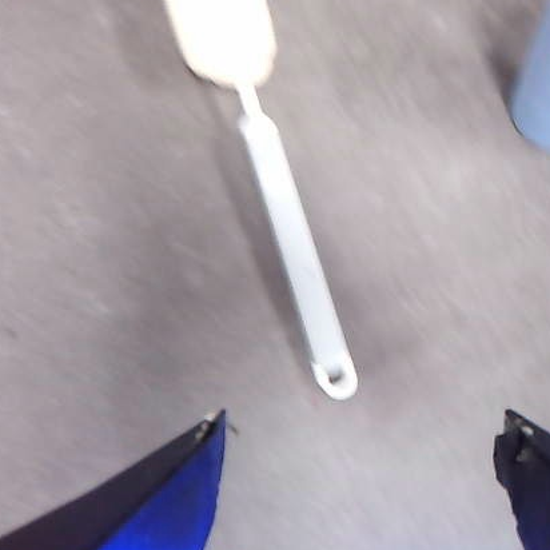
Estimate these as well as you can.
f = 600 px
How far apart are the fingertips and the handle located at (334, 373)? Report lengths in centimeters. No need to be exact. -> 19
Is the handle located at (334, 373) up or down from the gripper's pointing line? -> down
